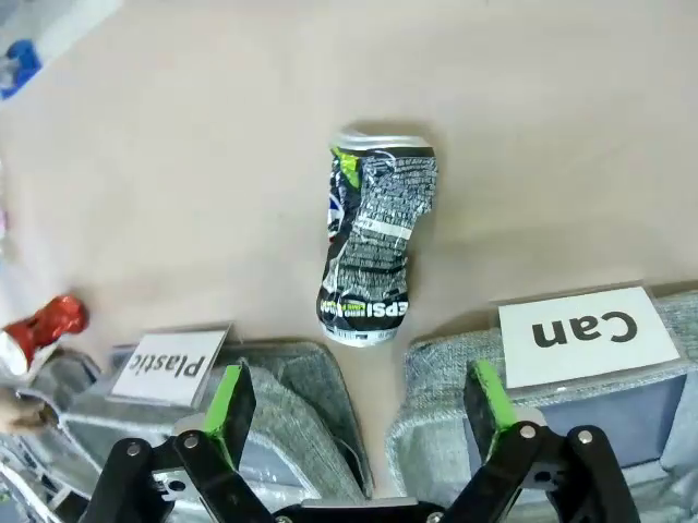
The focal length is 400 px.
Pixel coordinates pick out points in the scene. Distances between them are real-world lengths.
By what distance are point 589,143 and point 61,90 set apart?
0.456 m

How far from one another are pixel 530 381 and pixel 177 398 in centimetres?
26.0

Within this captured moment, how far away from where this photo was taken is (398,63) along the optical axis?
21.8cm

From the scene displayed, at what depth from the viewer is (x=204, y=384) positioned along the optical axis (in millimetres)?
294

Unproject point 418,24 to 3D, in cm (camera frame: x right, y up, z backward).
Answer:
(4.2, 15.0, -20.5)

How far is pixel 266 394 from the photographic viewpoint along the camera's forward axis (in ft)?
0.870

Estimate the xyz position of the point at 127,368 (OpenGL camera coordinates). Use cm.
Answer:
(-22.5, -10.0, -34.6)

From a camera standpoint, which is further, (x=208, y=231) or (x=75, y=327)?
(x=75, y=327)

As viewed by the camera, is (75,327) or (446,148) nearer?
(446,148)

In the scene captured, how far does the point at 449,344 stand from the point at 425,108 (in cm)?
15.3

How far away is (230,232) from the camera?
298 millimetres

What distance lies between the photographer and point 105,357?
0.421 meters

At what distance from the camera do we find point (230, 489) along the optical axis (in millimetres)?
77

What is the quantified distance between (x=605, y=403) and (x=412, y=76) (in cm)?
29.1

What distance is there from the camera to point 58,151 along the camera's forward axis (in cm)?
31.6

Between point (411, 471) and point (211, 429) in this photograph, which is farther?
point (411, 471)

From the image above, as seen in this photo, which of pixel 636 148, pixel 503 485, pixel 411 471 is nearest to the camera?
pixel 503 485

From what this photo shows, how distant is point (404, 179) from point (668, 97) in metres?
0.189

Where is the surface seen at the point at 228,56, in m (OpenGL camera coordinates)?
(-0.086, 0.152, -0.242)

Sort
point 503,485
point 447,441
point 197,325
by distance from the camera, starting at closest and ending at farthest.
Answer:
point 503,485
point 447,441
point 197,325

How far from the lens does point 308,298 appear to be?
303 millimetres

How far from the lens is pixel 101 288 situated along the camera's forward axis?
370mm

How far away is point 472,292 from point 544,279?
5.2 centimetres
